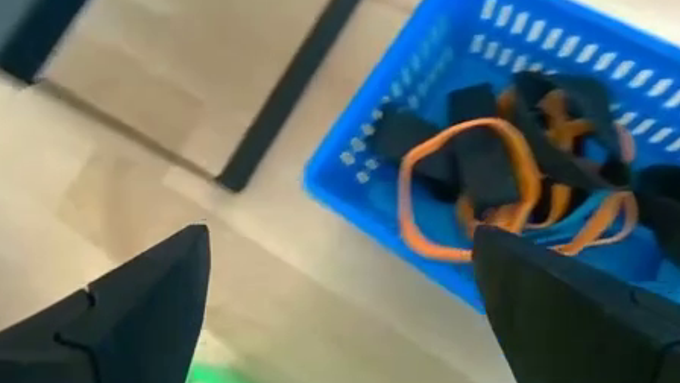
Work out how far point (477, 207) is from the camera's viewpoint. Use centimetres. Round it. 20 cm
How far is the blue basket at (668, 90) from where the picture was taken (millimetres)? 188 mm
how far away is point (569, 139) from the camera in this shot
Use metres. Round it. 0.20 m
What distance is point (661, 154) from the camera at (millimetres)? 218 mm
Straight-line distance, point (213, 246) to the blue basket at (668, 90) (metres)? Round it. 0.20 m
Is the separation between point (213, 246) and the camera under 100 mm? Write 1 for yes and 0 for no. 0
